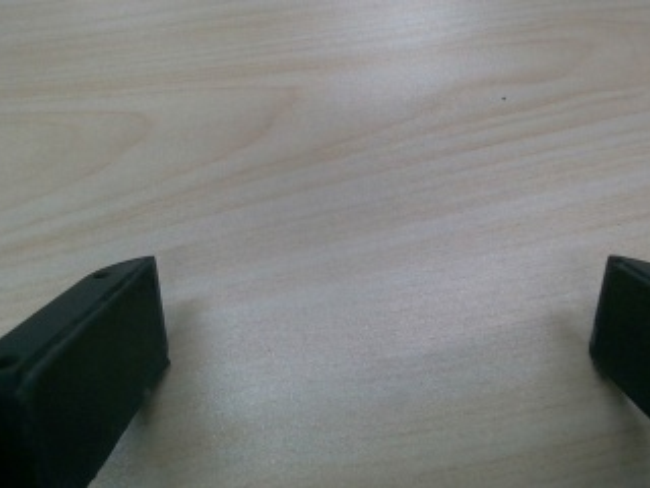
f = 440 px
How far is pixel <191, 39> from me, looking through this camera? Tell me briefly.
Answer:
14 cm or so.
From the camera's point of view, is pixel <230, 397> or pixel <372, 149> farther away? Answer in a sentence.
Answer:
My answer is pixel <372, 149>.
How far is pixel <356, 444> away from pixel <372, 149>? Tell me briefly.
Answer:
Close to 7 cm.
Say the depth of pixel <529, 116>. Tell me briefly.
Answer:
13 cm.
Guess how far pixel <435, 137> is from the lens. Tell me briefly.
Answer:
Somewhere near 12 cm.
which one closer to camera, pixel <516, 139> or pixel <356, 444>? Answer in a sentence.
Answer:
Pretty sure it's pixel <356, 444>.
